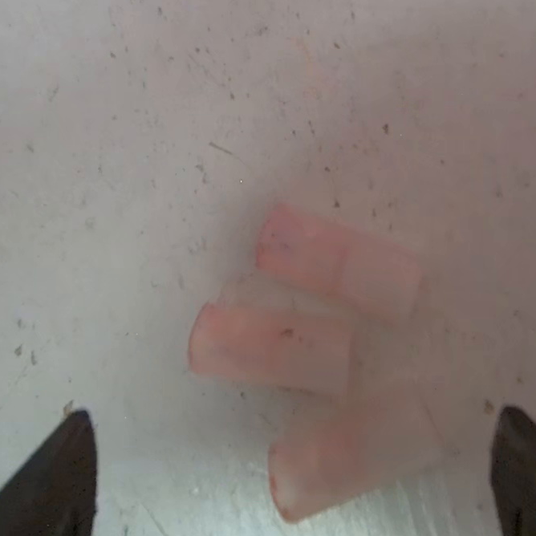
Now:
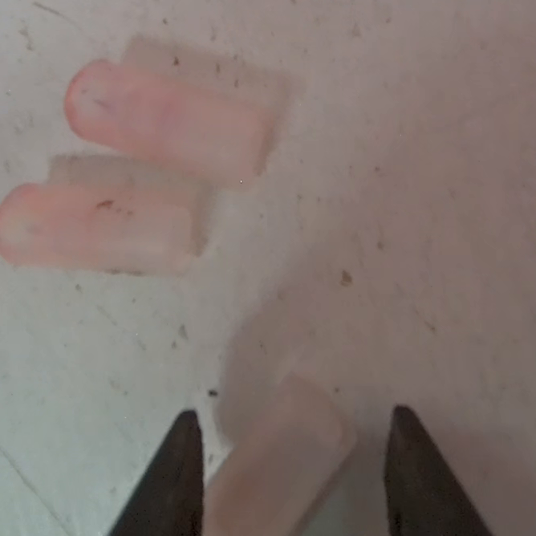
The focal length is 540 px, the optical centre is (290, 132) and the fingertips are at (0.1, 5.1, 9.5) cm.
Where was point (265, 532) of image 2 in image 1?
out of view
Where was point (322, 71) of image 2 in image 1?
[467, 224]
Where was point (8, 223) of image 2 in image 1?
[199, 341]
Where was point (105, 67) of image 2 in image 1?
[286, 213]
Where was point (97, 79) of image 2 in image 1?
[282, 225]
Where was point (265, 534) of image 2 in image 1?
out of view
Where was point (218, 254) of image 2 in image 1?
[372, 377]
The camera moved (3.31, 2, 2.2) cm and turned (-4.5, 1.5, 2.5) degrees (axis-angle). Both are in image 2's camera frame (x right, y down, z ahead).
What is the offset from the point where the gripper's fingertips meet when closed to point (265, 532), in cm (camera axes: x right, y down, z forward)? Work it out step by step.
Same point in image 1: out of view, so can't triangulate
Estimated depth ≈ 9.8 cm
Right of the camera ≈ -0.4 cm
Down from the camera ≈ 6.8 cm
From the fingertips = (right, down, depth) - fingertips = (-0.4, 6.8, 9.8) - (0.1, 5.1, 9.5) = (-0.5, 1.7, 0.3) cm
Is that point where the fingertips would close? maybe
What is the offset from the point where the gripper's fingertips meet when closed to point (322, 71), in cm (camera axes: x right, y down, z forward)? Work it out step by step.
Same point in image 1: (467, 224)
Lens distortion: small
With the camera's turn undone = (467, 224) rotated by (4.5, -1.5, -2.5) degrees = (453, 173)
Shift in x = 453 - 322 = 131 px
Pixels from centre = 453 - 290 = 163 px
Depth = (focal length * move right - pixels from centre * move ahead) / shift = (540 * 3.31 - 163 * 2.2) / 131 = (1787.4 - 358.6) / 131 = 1428.8 / 131 = 10.9 cm
Right of the camera = (x - centre x) * depth / focal length = (322 - 290) * 10.9 / 540 = 0.6 cm
Down from the camera = (y - centre y) * depth / focal length = (71 - 132) * 10.9 / 540 = -1.2 cm
From the fingertips = (right, down, depth) - fingertips = (0.6, -1.2, 10.9) - (0.1, 5.1, 9.5) = (0.5, -6.3, 1.4) cm
Is that point where the fingertips would close? no
